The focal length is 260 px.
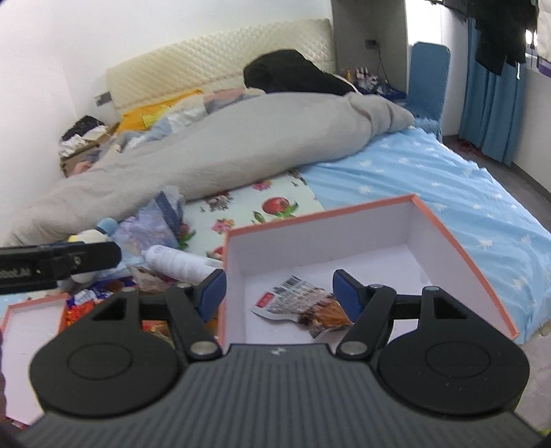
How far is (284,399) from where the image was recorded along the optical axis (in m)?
0.040

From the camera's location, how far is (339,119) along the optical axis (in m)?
0.770

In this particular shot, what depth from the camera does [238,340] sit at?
31.6 centimetres

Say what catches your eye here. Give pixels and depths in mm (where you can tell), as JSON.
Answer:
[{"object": "white spray bottle", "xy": [179, 264], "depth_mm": 442}, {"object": "box lid", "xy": [31, 327]}, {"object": "orange-rimmed white box", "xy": [320, 241], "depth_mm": 439}]

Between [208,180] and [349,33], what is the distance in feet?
6.005

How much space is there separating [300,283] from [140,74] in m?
1.957

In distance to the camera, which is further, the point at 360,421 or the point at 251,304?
the point at 251,304

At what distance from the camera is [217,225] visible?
59.8cm

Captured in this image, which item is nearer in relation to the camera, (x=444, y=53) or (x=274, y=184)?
(x=274, y=184)

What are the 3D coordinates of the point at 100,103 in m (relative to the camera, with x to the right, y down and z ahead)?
(-1.546, -0.940, 1.641)

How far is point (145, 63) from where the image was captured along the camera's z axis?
1499 mm

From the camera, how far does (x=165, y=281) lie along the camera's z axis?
0.483m

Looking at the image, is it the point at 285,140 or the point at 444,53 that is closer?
the point at 285,140

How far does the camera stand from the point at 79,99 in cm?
156.1

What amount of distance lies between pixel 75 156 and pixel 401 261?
2.065 meters

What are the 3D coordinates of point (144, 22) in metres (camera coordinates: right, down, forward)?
(-1.056, -1.480, 1.359)

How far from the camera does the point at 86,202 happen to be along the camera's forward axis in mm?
646

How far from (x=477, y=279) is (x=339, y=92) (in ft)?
3.444
